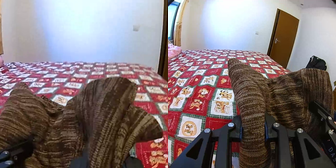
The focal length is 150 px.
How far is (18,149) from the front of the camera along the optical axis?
13.5 cm

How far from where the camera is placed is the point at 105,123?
0.09 m

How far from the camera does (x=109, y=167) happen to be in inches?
3.02

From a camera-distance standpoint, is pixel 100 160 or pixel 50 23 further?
pixel 50 23

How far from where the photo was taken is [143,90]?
1.930ft

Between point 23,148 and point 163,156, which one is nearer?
point 23,148

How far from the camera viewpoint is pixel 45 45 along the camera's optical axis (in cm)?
200.9

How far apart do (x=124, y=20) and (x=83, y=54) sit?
29.06 inches

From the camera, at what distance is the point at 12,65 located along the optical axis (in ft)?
4.28

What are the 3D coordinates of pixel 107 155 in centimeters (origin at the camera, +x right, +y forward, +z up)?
(1.4, 8.0, -4.2)

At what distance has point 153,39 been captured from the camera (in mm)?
1829

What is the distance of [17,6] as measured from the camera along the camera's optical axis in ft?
6.04

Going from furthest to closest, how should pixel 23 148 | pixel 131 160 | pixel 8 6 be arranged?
pixel 8 6, pixel 23 148, pixel 131 160

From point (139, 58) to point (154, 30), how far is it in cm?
46.1

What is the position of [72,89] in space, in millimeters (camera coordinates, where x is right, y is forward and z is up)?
(-47, 593, -23)

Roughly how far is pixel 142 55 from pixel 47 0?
1568 mm

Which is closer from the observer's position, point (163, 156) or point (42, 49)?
point (163, 156)

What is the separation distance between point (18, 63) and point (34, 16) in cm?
88.2

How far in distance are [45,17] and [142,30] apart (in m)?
1.35

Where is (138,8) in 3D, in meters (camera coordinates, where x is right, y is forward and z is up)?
(0.689, 1.735, 1.068)

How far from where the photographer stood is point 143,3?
1.70 meters

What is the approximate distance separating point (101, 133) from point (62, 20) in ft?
6.71

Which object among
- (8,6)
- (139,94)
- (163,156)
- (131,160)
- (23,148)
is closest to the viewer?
(131,160)
